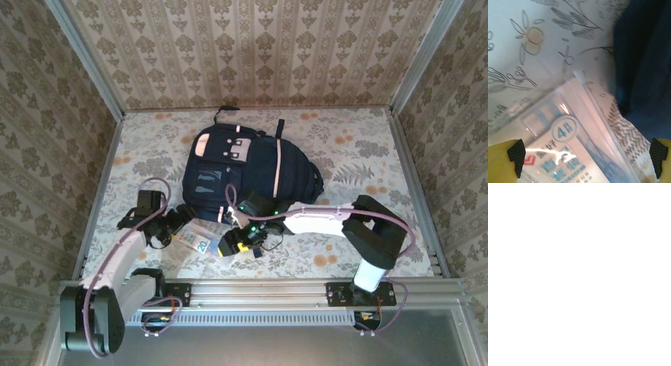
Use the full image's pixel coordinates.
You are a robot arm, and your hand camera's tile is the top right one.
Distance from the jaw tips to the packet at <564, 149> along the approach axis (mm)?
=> 27 millimetres
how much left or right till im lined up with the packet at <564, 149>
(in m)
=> 0.02 metres to the left
